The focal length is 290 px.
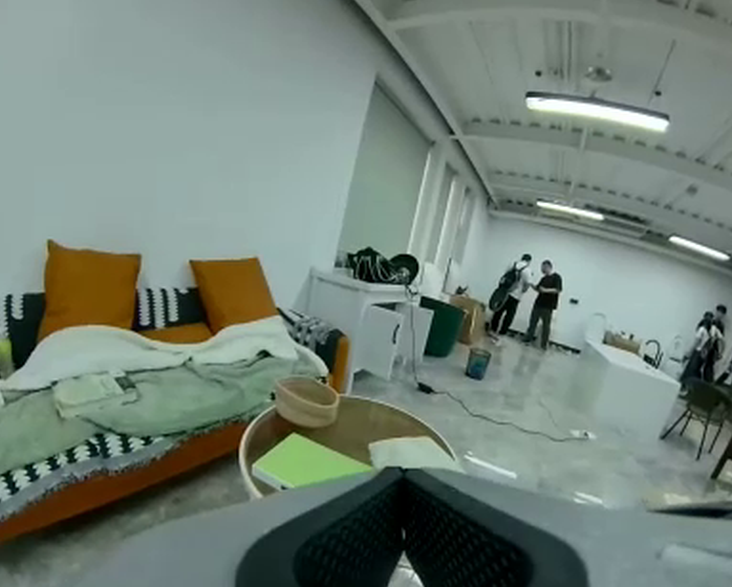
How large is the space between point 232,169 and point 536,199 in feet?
17.019

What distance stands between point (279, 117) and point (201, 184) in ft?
2.056

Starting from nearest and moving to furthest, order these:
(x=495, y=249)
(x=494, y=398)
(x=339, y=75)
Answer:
(x=339, y=75) < (x=494, y=398) < (x=495, y=249)

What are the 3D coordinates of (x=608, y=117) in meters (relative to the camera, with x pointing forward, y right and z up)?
(1.695, 1.883, 1.503)

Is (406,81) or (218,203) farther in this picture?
(406,81)

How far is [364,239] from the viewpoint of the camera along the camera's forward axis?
2.812 meters

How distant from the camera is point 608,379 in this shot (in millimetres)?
2069

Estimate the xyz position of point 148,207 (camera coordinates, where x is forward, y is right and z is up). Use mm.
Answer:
(1140, -970, 400)

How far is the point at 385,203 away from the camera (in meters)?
2.973

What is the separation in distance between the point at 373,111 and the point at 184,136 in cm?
179.5

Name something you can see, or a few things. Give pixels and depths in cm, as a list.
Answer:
- green book (304,459): 60.8 cm

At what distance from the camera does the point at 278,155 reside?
1.646 metres

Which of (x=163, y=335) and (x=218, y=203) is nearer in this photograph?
(x=163, y=335)

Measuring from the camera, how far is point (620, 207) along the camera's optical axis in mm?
3633

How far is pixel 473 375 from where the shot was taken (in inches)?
107.80

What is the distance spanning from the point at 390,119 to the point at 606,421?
3666mm

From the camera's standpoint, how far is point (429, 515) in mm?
78

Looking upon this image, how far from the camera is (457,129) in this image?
10.568 feet
